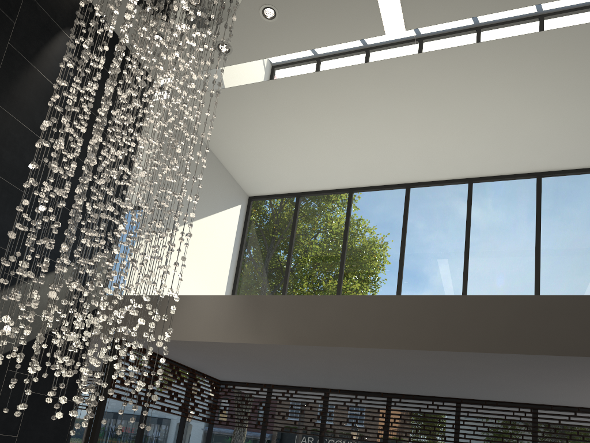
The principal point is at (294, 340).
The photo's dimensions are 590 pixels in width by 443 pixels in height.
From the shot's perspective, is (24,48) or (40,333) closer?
(40,333)

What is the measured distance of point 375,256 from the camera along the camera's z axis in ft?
23.6

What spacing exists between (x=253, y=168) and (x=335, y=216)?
1.43 m

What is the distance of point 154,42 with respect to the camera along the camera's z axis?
3747mm

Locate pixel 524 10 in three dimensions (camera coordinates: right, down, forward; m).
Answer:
(2.07, -2.98, 4.49)

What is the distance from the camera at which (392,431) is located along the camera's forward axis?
20.8 ft

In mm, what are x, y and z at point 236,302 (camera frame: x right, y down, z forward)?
(-592, -389, 5032)

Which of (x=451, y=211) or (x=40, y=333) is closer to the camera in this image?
(x=40, y=333)

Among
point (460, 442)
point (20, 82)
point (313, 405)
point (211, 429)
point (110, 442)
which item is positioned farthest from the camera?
point (211, 429)

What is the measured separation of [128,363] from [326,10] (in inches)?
165

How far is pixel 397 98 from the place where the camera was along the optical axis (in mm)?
5733

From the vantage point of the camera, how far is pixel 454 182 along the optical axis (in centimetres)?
705

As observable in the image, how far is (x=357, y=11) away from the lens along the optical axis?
186 inches

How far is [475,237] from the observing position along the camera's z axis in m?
6.74

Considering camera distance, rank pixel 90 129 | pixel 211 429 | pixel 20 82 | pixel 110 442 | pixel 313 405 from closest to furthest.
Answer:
pixel 20 82 → pixel 90 129 → pixel 110 442 → pixel 313 405 → pixel 211 429

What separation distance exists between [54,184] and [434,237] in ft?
15.7

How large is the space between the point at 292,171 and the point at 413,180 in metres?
1.78

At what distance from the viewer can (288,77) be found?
564 centimetres

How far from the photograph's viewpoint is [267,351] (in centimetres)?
509

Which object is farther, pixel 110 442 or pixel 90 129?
pixel 110 442

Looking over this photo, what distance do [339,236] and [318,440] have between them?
120 inches

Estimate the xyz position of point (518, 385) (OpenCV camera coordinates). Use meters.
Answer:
(2.27, 0.45, 5.03)

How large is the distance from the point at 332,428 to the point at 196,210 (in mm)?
3525
